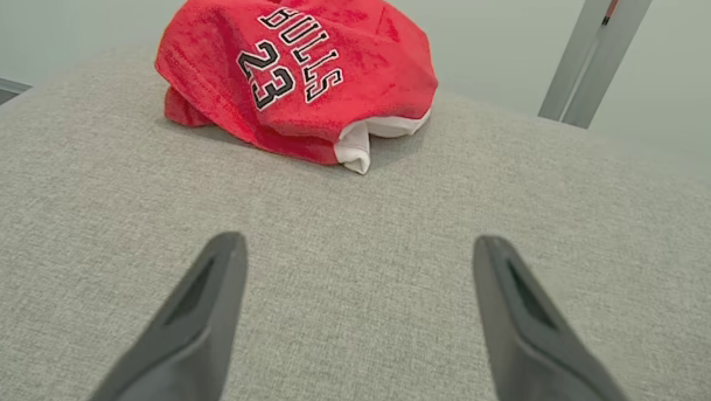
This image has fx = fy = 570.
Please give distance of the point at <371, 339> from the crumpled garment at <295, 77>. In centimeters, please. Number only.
17
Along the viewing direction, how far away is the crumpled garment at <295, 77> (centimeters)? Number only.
35
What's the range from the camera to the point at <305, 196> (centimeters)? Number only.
33
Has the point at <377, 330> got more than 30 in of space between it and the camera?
no
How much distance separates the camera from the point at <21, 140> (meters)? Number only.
0.34
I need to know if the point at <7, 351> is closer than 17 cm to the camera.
no
